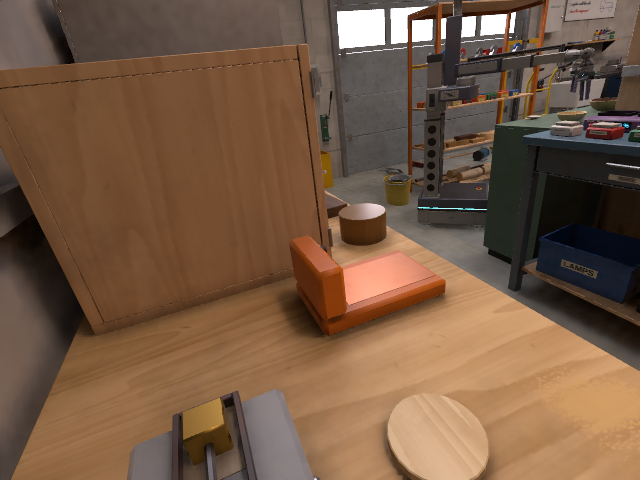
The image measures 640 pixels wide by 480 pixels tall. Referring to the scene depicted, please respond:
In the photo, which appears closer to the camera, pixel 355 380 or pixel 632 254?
pixel 355 380

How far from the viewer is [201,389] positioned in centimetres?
43.0

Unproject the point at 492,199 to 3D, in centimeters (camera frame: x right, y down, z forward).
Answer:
(115.8, -27.2, 222.6)

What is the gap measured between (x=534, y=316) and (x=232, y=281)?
0.49m

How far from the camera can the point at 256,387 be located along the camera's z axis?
1.385ft

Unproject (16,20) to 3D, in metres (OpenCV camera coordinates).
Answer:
(-0.711, -0.514, 0.777)

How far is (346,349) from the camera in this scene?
18.28 inches

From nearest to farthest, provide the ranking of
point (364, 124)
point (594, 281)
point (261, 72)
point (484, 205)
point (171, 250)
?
point (261, 72), point (171, 250), point (594, 281), point (484, 205), point (364, 124)

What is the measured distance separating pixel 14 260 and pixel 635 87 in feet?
8.48

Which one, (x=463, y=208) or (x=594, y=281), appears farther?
(x=463, y=208)

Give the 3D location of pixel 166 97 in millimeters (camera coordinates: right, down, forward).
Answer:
(-221, -205, 478)

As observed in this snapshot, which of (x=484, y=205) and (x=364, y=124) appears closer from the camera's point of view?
(x=484, y=205)

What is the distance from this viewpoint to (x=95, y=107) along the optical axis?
1.481 feet

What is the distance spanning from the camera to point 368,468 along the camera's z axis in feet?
1.04

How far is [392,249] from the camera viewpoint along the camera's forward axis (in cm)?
71.9

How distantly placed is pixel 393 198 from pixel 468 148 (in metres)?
3.00

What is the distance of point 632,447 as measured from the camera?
30.8 cm

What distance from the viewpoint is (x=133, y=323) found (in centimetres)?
57.5

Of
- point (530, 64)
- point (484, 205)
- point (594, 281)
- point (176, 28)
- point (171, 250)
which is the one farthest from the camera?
point (484, 205)

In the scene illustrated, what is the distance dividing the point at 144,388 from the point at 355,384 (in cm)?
28.1

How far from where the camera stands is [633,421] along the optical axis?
32.9 centimetres

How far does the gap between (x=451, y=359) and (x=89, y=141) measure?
0.57 meters

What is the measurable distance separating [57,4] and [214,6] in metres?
0.42
